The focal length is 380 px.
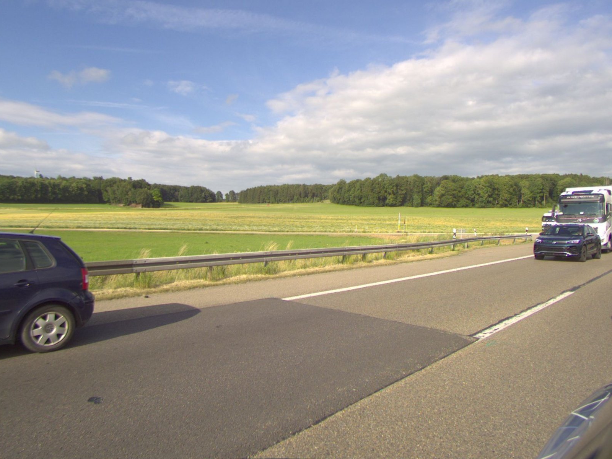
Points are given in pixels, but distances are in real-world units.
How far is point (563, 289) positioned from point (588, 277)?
3351 mm

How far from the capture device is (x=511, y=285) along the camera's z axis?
10009 mm

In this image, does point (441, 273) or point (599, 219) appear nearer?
point (441, 273)

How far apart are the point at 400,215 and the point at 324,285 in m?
62.1

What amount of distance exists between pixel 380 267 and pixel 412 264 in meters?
1.84

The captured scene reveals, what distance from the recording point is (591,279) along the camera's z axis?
11284mm

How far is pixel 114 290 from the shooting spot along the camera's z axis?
805 cm

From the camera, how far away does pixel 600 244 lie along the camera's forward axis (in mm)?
18796

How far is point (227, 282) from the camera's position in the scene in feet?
32.7

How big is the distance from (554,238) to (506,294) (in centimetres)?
1131

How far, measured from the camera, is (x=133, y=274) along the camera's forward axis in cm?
874

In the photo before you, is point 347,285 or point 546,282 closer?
point 347,285

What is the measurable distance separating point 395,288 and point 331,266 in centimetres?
418

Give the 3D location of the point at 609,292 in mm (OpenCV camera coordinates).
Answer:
(6863, 1381, 9169)

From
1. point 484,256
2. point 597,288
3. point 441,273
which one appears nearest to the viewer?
point 597,288

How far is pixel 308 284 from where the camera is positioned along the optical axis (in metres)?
9.83

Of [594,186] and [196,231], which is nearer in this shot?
[594,186]

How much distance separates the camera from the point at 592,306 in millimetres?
7496

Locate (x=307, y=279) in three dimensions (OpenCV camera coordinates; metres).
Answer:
(0.03, 1.35, 10.82)

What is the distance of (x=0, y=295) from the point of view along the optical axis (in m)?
3.99

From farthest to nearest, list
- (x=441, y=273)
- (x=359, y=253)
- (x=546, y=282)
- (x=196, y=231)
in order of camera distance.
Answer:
1. (x=196, y=231)
2. (x=359, y=253)
3. (x=441, y=273)
4. (x=546, y=282)

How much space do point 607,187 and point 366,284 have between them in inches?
835

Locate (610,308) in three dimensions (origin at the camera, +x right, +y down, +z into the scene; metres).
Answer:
(5.52, 1.38, 7.34)
